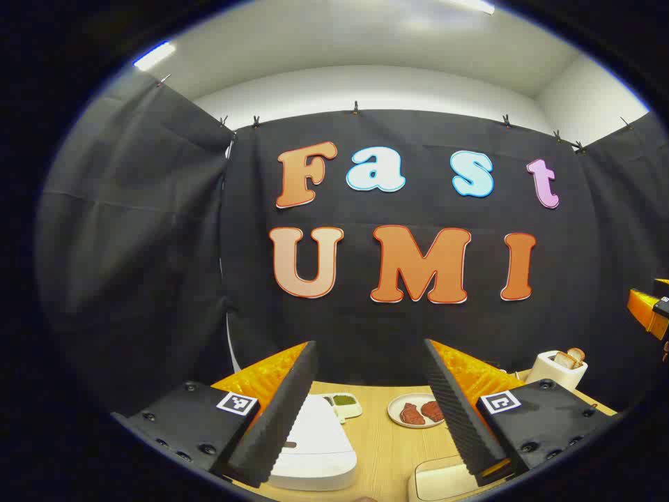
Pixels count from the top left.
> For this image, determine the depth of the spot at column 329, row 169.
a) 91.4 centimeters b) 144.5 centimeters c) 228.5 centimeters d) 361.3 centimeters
a
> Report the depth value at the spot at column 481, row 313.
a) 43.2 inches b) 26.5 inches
b
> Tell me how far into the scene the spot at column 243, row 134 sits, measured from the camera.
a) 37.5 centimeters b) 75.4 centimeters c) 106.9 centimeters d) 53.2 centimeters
c
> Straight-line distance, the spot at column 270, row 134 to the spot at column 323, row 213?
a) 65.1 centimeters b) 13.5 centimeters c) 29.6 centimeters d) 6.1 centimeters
a
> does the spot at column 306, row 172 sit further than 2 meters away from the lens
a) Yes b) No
b
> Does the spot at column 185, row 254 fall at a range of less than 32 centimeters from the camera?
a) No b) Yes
a
